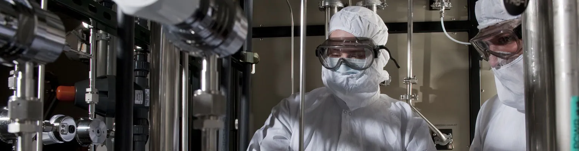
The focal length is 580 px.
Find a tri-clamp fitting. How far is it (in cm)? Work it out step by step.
Pixel: (58, 130)
Edge pixels: (42, 136), (76, 123)
Span in pixels = √((76 - 42)² + (136 - 123)²) = 36 px
Physical span ≈ 7.8 cm
Distance from the camera = focal length × physical span / span in pixels = 580 × 7.8 / 36 = 125.7 cm
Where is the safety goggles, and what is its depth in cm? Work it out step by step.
Pixel: (349, 53)
Edge pixels: (315, 53), (389, 52)
Span in pixels = √((389 - 315)² + (53 - 52)²) = 74 px
Physical span ≈ 20.4 cm
Distance from the camera = focal length × physical span / span in pixels = 580 × 20.4 / 74 = 159.9 cm
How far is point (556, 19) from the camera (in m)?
0.730
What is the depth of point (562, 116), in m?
0.729
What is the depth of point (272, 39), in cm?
223.3
